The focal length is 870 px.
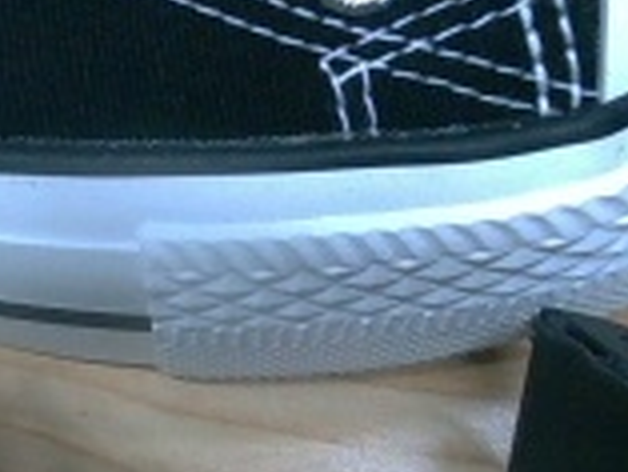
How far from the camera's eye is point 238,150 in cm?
8.7

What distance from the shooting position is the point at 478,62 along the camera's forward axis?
9.5 cm

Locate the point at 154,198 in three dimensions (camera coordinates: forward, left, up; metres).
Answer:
(0.086, 0.016, 0.004)

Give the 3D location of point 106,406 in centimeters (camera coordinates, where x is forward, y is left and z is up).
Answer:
(10.5, 2.6, -2.1)

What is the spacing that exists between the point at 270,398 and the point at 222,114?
0.129ft

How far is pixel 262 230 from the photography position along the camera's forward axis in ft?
0.287

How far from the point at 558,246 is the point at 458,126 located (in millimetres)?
17

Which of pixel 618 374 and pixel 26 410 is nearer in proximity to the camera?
pixel 618 374

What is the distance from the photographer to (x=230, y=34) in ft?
0.291

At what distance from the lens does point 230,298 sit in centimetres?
9.2

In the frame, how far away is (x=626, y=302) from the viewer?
10.1cm

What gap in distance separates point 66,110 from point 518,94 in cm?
4.6

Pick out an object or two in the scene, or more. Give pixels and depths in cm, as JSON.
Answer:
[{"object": "canvas sneaker", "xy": [410, 274], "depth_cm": 9.3}]

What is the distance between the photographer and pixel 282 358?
103 mm

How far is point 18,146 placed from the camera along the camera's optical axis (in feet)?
0.280

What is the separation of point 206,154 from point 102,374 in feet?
0.121
